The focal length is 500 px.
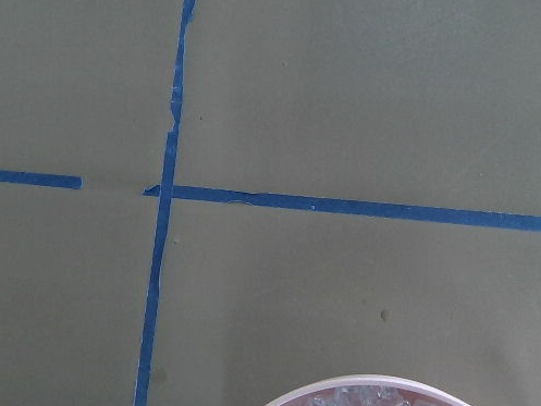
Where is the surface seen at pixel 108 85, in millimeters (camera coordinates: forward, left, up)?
(406, 129, 94)

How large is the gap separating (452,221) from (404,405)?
12.5 centimetres

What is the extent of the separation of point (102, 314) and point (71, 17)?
0.791 feet

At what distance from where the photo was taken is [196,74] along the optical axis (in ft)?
1.280

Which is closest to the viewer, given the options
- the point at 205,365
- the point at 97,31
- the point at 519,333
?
the point at 519,333

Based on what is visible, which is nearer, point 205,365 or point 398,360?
point 398,360

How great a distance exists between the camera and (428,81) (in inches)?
13.82

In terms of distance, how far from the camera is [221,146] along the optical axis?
381 millimetres

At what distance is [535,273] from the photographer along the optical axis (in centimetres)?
32.7

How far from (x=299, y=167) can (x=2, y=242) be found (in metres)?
0.251

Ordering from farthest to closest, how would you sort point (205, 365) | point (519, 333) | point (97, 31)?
point (97, 31) → point (205, 365) → point (519, 333)

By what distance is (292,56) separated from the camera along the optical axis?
0.374m

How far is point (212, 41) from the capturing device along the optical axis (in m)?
0.389

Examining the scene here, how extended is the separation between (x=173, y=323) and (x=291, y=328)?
89 mm

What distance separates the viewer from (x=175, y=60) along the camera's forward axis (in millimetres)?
395

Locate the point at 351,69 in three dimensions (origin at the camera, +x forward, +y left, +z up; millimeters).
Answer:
(364, -59, 97)

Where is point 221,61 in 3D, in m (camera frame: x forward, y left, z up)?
(0.386, 0.037, 0.108)

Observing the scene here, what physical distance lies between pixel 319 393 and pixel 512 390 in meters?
0.132

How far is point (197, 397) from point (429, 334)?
17.3 cm

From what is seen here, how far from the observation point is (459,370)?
1.092ft

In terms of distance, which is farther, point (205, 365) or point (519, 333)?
point (205, 365)

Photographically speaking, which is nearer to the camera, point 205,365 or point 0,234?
point 205,365

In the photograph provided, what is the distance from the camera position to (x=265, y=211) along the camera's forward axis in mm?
370
